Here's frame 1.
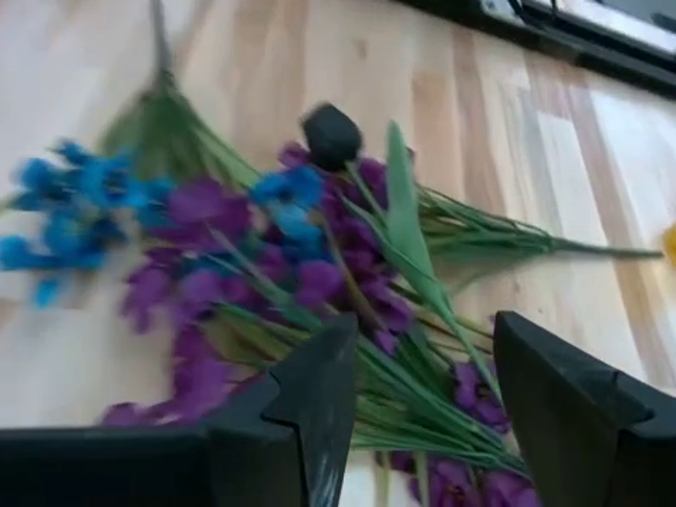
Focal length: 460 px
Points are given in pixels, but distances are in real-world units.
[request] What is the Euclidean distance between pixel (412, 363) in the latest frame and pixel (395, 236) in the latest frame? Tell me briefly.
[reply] Straight line: 7.2 centimetres.
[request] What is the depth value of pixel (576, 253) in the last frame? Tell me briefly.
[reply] That's 34.6 centimetres.
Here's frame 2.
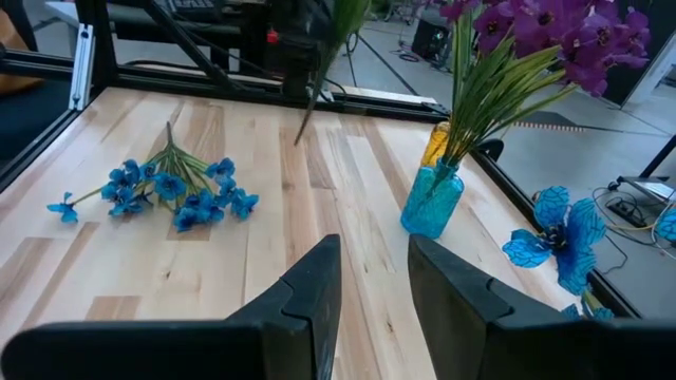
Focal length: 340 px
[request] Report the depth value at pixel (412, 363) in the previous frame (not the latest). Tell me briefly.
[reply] About 23.9 centimetres.
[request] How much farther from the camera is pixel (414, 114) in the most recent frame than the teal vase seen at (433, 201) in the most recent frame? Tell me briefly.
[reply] It's 35.3 centimetres farther away.
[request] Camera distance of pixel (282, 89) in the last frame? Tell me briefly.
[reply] Approximately 73.7 centimetres.
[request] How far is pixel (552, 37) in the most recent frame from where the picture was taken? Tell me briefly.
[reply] Close to 27.8 centimetres.
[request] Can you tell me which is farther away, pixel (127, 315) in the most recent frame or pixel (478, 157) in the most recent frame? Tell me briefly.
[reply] Pixel (478, 157) in the most recent frame is further away.
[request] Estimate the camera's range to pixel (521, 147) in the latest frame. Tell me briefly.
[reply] Pixel (521, 147) in the latest frame sits about 318.8 centimetres away.
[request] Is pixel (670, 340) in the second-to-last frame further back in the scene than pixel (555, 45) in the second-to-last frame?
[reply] no
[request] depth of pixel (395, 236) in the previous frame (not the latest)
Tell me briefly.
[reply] Its depth is about 26.2 centimetres.
